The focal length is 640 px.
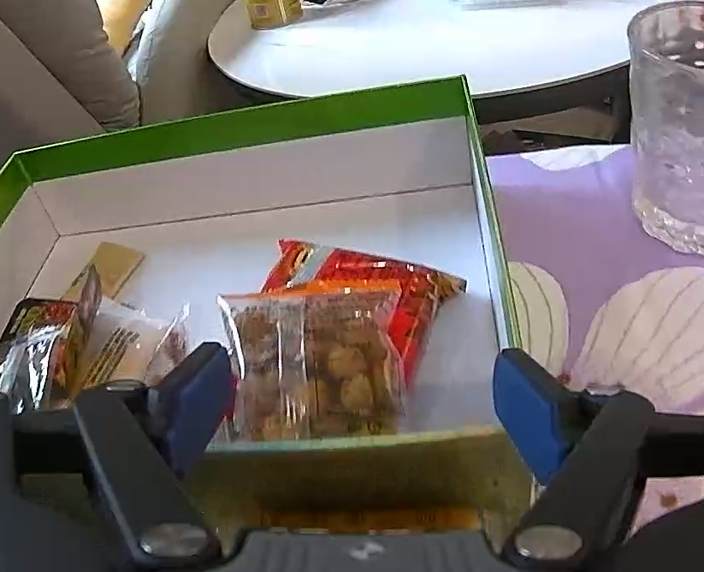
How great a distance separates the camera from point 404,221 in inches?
13.15

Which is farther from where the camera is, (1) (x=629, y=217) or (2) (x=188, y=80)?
(2) (x=188, y=80)

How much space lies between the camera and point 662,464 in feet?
0.276

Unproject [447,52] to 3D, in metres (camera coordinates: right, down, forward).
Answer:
(0.110, -0.266, 0.690)

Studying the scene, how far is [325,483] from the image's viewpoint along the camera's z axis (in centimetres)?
17.6

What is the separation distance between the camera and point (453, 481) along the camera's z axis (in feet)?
0.568

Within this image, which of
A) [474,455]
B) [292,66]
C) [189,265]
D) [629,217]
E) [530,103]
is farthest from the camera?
[292,66]

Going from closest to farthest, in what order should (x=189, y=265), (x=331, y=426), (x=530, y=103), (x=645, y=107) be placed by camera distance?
(x=331, y=426), (x=645, y=107), (x=189, y=265), (x=530, y=103)

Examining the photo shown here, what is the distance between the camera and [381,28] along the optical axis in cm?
77.8

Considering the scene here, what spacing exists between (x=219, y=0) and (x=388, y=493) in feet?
3.157

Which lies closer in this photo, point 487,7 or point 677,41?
point 677,41

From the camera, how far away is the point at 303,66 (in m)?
0.737

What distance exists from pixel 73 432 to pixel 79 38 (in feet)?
2.099

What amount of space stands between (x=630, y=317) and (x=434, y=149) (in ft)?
0.451

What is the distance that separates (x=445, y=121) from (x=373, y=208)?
6.3 centimetres

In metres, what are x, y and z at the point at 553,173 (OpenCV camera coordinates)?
(0.112, -0.061, 0.335)

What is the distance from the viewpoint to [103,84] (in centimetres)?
66.6

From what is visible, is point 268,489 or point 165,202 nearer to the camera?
point 268,489

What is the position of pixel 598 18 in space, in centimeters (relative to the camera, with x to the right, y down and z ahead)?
(30.6, -32.4, 69.4)

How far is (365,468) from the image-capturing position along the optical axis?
0.171 m

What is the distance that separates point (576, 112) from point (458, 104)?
16.76 inches

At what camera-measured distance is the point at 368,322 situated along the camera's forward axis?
0.223m

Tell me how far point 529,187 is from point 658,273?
0.092 m
